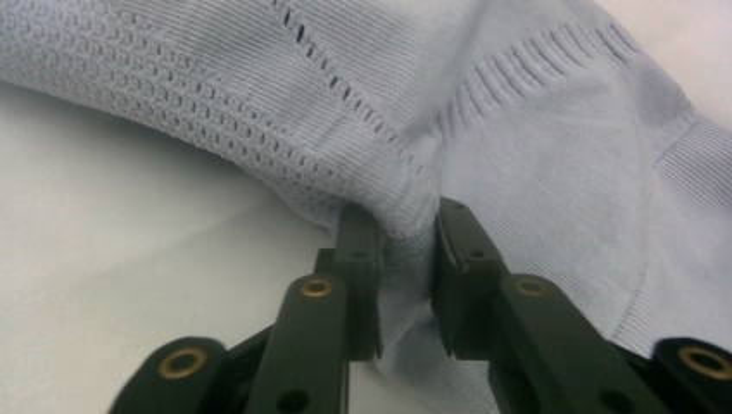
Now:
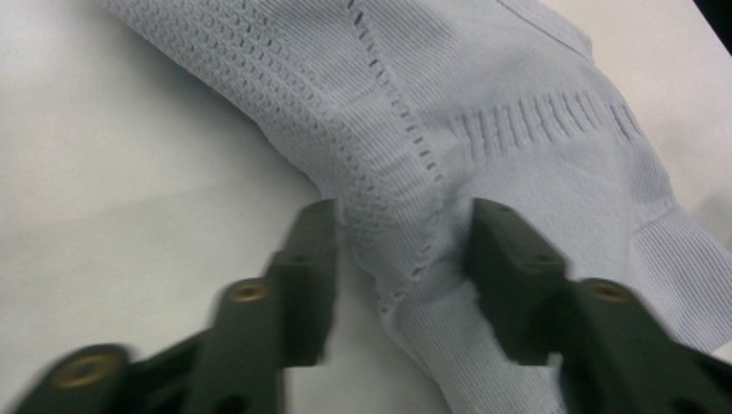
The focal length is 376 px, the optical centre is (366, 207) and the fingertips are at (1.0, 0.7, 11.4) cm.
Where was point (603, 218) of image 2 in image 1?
[458, 157]
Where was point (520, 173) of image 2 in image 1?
[321, 106]
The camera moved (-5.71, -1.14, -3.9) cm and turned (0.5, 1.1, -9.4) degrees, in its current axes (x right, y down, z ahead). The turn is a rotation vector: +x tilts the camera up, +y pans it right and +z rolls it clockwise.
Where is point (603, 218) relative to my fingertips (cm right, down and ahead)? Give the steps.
Same point in image 1: (458, 157)
Lens distortion: small
Corrected for the turn = (458, 157) rotated by (-0.5, -1.1, 9.4) degrees = (457, 176)
Parallax in x = 457 - 603 = -146 px
Pixels from centre = 457 - 366 = 91 px
Depth = (focal length * move right - pixels from centre * move ahead) / parallax = (376 * (-5.71) - 91 * (-3.9)) / (-146) = (-2146.96 - (-354.9)) / (-146) = -1792.06 / (-146) = 12.3 cm
Right of the camera = (x - centre x) * depth / focal length = (603 - 366) * 12.3 / 376 = 7.8 cm
Down from the camera = (y - centre y) * depth / focal length = (218 - 207) * 12.3 / 376 = 0.4 cm
From the fingertips = (right, down, depth) - fingertips = (7.8, 0.4, 12.3) - (1.0, 0.7, 11.4) = (6.8, -0.3, 0.9) cm
Between the fingers? no
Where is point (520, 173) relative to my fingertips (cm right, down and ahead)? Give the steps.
Same point in image 1: (321, 106)
Lens distortion: small
Corrected for the turn = (321, 106) rotated by (-0.5, -1.1, 9.4) degrees = (331, 103)
Parallax in x = 331 - 520 = -189 px
Pixels from centre = 331 - 366 = -35 px
Depth = (focal length * move right - pixels from centre * move ahead) / parallax = (376 * (-5.71) - (-35) * (-3.9)) / (-189) = (-2146.96 - 136.5) / (-189) = -2283.46 / (-189) = 12.1 cm
Right of the camera = (x - centre x) * depth / focal length = (520 - 366) * 12.1 / 376 = 5.0 cm
Down from the camera = (y - centre y) * depth / focal length = (173 - 207) * 12.1 / 376 = -1.1 cm
From the fingertips = (right, down, depth) - fingertips = (5.0, -1.1, 12.1) - (1.0, 0.7, 11.4) = (4.0, -1.8, 0.7) cm
Between the fingers? maybe
